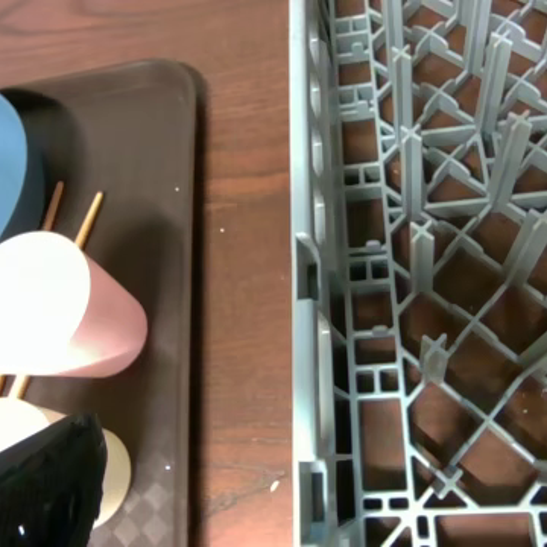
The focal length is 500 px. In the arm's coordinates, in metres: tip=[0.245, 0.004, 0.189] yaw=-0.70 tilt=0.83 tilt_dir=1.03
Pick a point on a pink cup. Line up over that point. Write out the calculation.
Pink cup: at (49, 319)
Where the gripper would land: (392, 466)
Offset right in the picture ≈ -0.163 m
Offset up in the picture ≈ 0.066 m
Picture right, in the arm's axes = (cos(yaw), sin(yaw)) = (cos(-0.70), sin(-0.70)) = (0.765, -0.644)
Picture up, in the arm's axes = (-sin(yaw), cos(yaw)) = (0.644, 0.765)
Move = offset right · picture right + offset up · picture up = -0.163 · (0.765, -0.644) + 0.066 · (0.644, 0.765) = (-0.082, 0.155) m
Target = tip + move = (0.245, 0.004) + (-0.082, 0.155) = (0.163, 0.159) m
Length of the move = √((-0.082)² + 0.155²) = 0.175 m
Lined up already (within 0.02 m)? 0.175 ≥ 0.02, so no
